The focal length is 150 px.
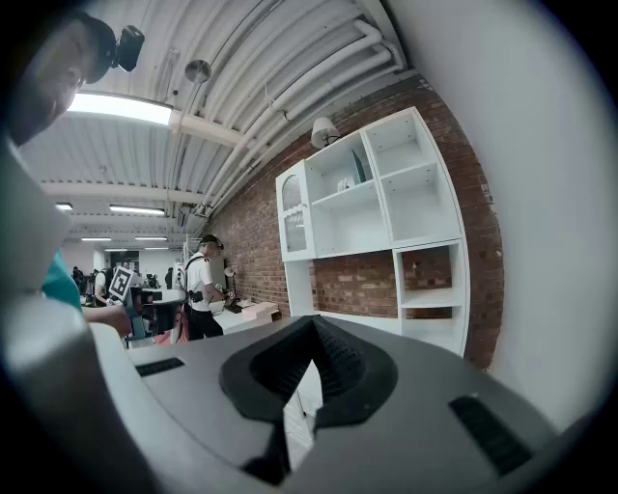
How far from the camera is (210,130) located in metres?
1.149

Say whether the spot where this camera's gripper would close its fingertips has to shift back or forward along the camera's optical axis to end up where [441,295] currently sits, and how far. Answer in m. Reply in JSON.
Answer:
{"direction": "forward", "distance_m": 0.412}

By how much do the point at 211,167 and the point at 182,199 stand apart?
117.8cm

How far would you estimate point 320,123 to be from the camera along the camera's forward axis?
86.1 cm

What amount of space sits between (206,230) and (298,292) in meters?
4.038

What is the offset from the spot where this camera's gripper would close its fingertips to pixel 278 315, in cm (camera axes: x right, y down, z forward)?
(-37.8, 73.8, 146.2)

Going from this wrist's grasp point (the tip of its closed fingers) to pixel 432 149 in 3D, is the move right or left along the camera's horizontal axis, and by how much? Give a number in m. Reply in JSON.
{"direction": "right", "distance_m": 0.521}

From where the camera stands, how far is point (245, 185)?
208.3 cm

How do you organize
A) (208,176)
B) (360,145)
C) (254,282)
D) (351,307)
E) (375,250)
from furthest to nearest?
(208,176), (254,282), (351,307), (360,145), (375,250)

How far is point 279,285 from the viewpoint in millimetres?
1559

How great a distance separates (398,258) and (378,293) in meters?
0.396

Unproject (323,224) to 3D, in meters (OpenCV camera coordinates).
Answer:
(0.070, -0.142, 0.917)

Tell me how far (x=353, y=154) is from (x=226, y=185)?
6.624 feet

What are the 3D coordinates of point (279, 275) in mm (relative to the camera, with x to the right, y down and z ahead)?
(-355, 317, 1557)

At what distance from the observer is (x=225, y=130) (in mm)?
1282

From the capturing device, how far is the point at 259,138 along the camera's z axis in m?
1.408

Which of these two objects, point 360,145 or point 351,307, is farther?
point 351,307

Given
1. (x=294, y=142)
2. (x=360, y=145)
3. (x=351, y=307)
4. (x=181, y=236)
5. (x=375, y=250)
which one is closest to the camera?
(x=375, y=250)

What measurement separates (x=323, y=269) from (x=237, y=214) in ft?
6.109

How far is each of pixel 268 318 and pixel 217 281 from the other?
1537 mm

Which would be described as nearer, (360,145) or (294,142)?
(360,145)

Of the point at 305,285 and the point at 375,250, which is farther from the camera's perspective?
the point at 305,285

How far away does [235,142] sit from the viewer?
4.555 feet

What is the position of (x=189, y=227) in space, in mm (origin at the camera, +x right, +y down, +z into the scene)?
(-3547, -564, 3491)

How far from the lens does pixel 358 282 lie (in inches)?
38.82

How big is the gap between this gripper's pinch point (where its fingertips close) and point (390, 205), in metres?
0.743

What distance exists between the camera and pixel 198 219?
3158 millimetres
